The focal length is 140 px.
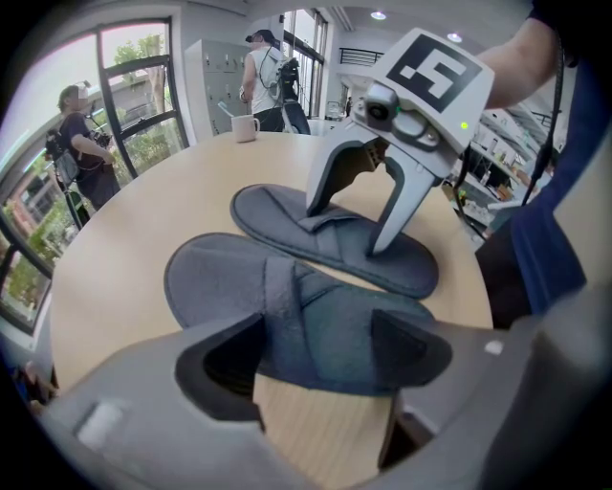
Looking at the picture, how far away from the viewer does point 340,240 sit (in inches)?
5.67

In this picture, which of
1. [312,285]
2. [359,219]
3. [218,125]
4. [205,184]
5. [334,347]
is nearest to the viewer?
[334,347]

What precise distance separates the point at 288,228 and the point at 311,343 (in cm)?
11.0

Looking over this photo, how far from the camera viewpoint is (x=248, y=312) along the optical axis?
8.3 centimetres

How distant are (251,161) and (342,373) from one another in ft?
1.270

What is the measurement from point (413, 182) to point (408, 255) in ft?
0.273

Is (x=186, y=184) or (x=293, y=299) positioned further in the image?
(x=186, y=184)

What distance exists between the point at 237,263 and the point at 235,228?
71 mm

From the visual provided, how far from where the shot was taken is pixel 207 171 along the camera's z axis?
0.266 m

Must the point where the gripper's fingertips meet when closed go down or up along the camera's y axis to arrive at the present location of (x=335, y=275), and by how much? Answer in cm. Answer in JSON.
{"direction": "up", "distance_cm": 2.3}

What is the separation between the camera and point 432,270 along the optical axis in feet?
0.424

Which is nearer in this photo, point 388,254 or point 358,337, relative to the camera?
point 358,337

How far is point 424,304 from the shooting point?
10.8 centimetres

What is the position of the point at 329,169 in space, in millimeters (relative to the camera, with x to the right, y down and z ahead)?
(19, -70, 130)

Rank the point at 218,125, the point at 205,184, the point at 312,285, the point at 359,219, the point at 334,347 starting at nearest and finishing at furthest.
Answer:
the point at 334,347
the point at 312,285
the point at 359,219
the point at 205,184
the point at 218,125

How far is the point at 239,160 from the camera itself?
0.303 meters

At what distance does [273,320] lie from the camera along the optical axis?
0.082 meters

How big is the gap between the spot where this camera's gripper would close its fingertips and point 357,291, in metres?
0.033

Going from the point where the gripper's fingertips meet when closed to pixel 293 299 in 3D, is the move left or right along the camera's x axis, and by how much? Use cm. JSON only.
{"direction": "left", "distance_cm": 2.0}

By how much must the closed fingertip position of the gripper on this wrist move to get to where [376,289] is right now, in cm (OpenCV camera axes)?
(5.2, -1.0, 1.0)

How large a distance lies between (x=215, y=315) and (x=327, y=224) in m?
0.131

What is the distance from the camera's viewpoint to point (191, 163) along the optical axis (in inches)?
12.40

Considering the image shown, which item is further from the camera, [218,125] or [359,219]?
[218,125]

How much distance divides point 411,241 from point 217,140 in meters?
0.765

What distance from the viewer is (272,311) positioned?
8.5 centimetres

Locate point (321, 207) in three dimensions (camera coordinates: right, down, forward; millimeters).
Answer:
(13, -40, 162)

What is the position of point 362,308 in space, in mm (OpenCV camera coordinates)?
(38, 48, 94)
